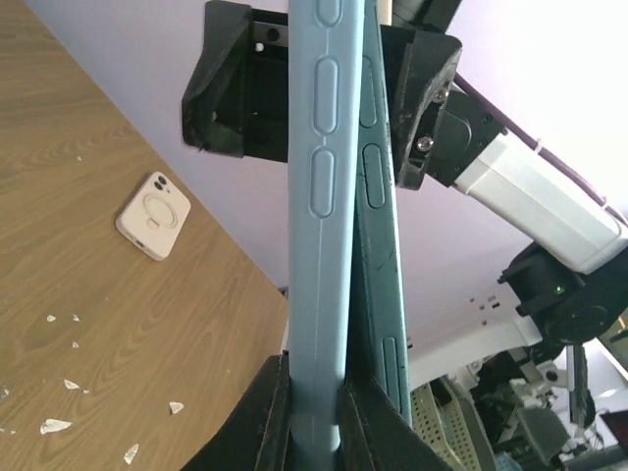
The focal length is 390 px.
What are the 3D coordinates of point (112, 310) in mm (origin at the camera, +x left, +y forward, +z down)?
(207, 395, 73)

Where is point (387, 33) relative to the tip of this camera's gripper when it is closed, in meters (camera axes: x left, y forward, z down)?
(-0.030, 0.063, -0.120)

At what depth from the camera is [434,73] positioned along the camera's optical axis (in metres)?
0.135

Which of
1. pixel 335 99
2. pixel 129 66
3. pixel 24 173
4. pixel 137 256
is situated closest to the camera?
pixel 335 99

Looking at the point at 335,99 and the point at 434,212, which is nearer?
the point at 335,99

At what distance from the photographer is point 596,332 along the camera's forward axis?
374mm

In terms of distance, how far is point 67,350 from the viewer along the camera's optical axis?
33.4 centimetres

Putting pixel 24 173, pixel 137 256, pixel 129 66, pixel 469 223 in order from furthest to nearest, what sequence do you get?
pixel 469 223 > pixel 129 66 > pixel 137 256 > pixel 24 173

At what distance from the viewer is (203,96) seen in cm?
11.9

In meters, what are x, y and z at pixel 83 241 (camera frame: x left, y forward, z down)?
(0.246, 0.411, 0.002)

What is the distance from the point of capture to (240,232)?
74.4 cm

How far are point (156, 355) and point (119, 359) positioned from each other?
0.046 metres

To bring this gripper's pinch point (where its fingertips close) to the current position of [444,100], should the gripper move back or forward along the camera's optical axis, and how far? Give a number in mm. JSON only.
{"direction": "forward", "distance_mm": 73}

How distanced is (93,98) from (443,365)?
0.598 m

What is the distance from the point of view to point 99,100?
1.870 ft

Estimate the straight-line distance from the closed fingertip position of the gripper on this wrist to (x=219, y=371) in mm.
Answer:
419

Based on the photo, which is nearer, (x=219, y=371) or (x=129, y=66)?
(x=219, y=371)

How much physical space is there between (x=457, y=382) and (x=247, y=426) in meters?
1.464

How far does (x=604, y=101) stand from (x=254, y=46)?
64.8cm

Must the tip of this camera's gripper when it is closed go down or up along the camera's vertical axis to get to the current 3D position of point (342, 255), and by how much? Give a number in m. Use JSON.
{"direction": "up", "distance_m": 0.031}

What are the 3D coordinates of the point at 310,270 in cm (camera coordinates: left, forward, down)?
(0.0, 6.9, 0.5)

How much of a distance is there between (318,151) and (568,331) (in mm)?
415

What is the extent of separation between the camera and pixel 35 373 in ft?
0.996

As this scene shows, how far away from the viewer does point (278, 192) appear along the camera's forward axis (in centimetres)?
70.6

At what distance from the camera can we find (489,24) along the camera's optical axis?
559 mm

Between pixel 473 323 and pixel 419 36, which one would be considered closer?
pixel 419 36

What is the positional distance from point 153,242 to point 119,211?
0.057 metres
